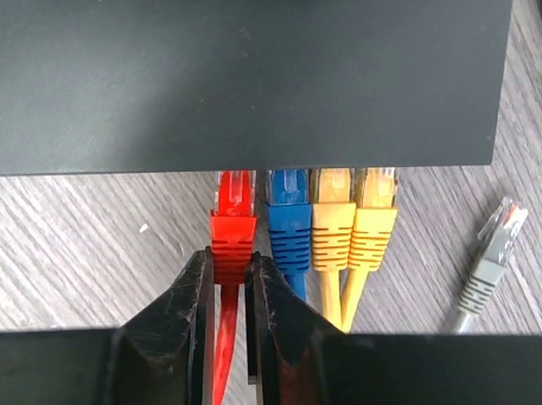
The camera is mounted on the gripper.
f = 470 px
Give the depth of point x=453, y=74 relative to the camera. Maybe 120 mm.
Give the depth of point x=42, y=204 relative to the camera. Maybe 147 mm.
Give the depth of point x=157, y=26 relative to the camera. Maybe 111 mm.
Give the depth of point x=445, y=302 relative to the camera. Maybe 181 mm.
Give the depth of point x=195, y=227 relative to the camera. Maybe 157 mm.
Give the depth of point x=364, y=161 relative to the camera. Maybe 126 mm.
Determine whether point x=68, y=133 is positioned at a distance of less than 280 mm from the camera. Yes
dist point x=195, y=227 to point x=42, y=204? Roughly 50 mm.
